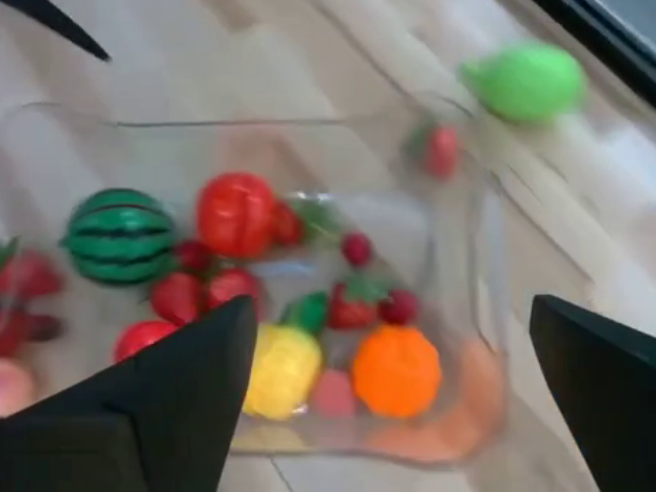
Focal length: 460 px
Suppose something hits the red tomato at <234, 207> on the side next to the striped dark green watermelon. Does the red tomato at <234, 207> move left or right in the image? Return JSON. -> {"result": "right"}
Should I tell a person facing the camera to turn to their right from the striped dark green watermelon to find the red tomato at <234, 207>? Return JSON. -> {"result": "no"}
